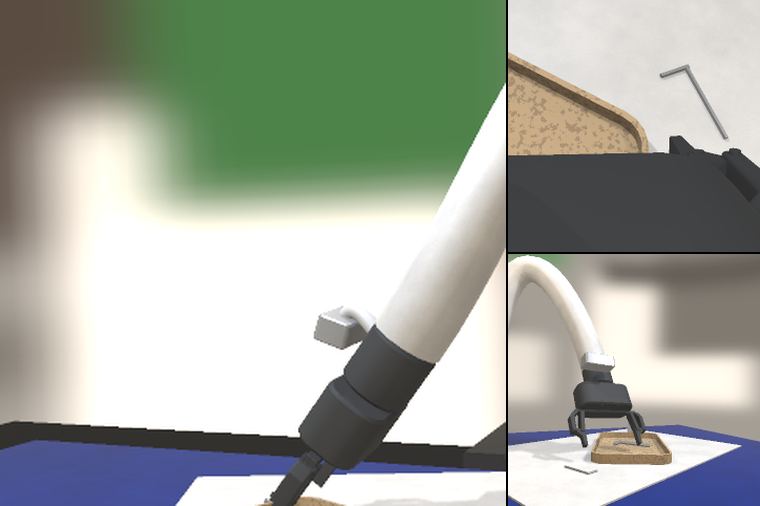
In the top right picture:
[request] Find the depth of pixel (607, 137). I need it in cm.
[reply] 16.7 centimetres
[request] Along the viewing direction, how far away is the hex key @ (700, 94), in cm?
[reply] 18.4 centimetres
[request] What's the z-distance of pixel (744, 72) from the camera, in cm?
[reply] 19.7 centimetres
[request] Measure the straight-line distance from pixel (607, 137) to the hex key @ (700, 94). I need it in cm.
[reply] 6.5 centimetres
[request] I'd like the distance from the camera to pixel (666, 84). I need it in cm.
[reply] 18.7 centimetres
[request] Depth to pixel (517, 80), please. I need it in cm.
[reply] 17.3 centimetres
